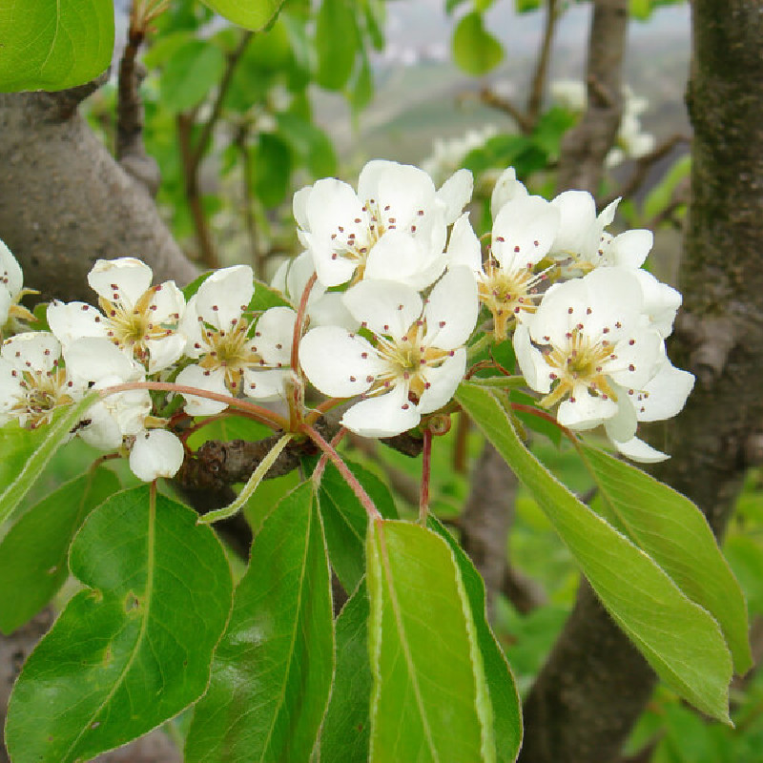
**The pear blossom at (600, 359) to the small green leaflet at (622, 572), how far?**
about 0.039 m

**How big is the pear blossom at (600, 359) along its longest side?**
about 0.033 m

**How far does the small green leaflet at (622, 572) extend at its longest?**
about 0.064 m

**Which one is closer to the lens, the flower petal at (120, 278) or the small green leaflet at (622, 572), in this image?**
the small green leaflet

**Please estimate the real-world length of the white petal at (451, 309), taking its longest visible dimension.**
about 0.014 m

